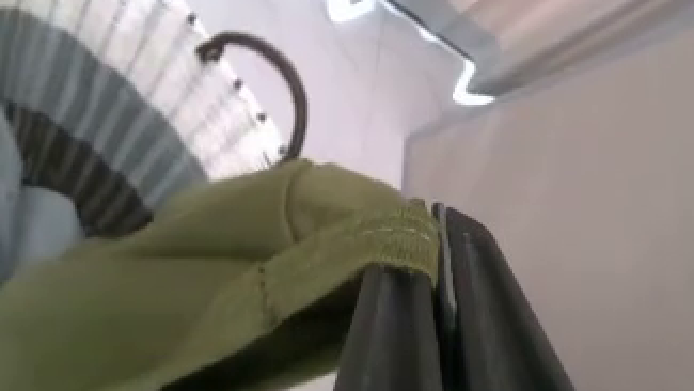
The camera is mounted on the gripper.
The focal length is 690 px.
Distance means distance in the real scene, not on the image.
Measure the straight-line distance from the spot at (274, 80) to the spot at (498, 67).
About 59.5 cm apart.

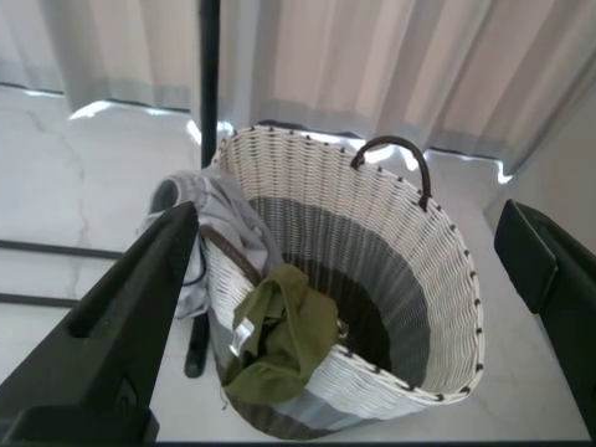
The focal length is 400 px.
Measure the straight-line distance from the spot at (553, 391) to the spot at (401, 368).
About 51.6 cm apart.

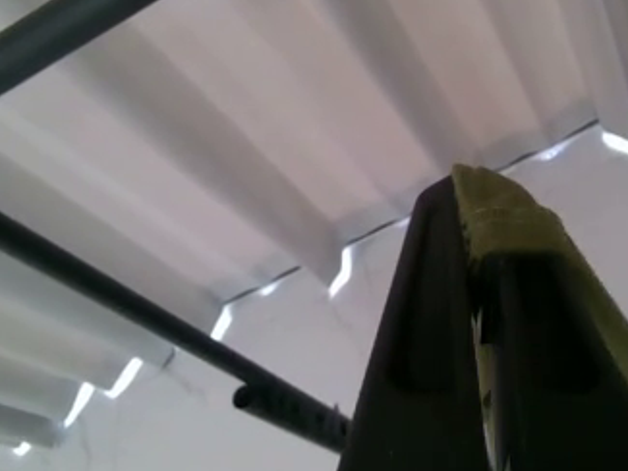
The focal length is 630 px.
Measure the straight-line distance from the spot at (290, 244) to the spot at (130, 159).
About 41.1 cm apart.

